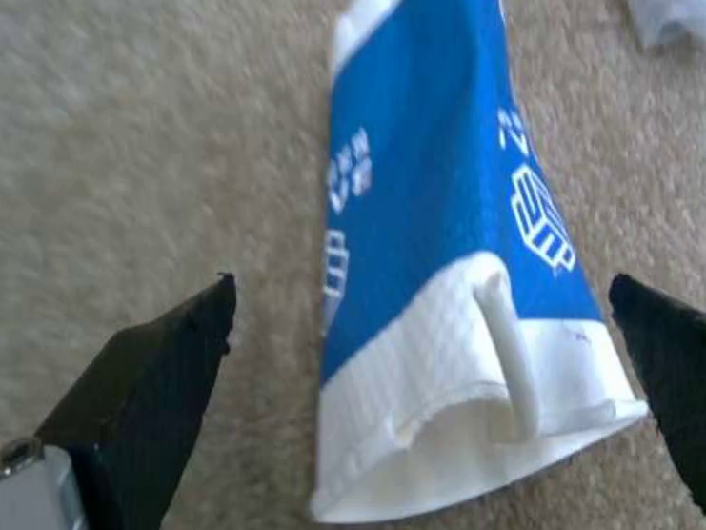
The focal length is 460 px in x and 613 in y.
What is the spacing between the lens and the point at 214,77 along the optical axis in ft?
0.593

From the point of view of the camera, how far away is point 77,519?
68 mm

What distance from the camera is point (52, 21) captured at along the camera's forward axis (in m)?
0.178

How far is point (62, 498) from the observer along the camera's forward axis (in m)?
0.066

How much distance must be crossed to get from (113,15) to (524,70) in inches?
6.50

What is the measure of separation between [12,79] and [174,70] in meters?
0.051

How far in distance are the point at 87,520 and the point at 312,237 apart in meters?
0.103

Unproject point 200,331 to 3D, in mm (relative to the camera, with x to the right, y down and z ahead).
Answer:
(-34, 11, 106)

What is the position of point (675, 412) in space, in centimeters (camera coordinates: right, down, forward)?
(7.0, 2.4, 9.3)

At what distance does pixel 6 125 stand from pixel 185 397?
0.116m

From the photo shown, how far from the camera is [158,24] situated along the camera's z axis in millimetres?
185

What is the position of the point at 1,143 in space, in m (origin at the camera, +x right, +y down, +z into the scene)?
(-0.113, -0.029, 0.159)

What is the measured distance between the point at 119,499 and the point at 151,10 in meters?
0.157

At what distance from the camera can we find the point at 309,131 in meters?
0.178

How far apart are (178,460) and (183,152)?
9.8 centimetres

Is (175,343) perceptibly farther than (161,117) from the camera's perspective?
No

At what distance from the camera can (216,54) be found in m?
0.184

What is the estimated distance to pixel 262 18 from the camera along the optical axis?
0.194 meters

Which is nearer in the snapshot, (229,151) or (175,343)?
(175,343)

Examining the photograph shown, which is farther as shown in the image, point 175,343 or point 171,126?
point 171,126

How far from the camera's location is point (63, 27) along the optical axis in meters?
0.178
